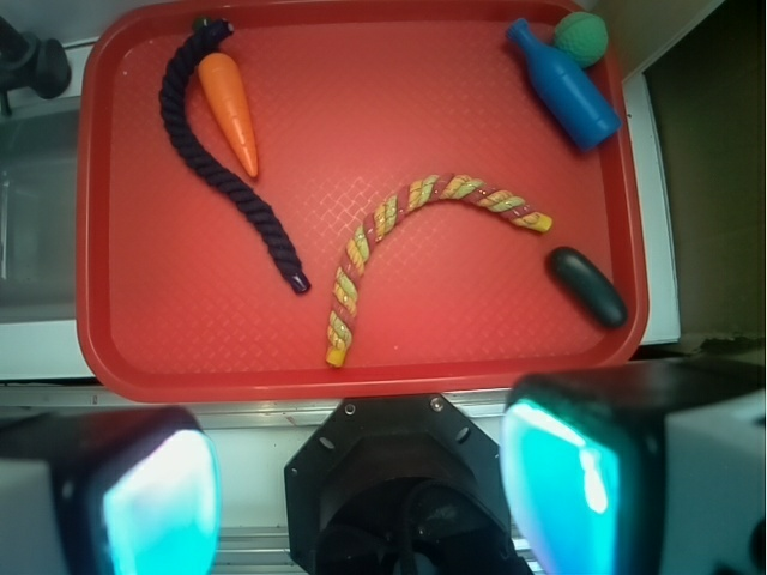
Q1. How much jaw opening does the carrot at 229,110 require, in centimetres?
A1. 2.6 cm

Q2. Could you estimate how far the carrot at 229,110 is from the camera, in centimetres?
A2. 27.4 cm

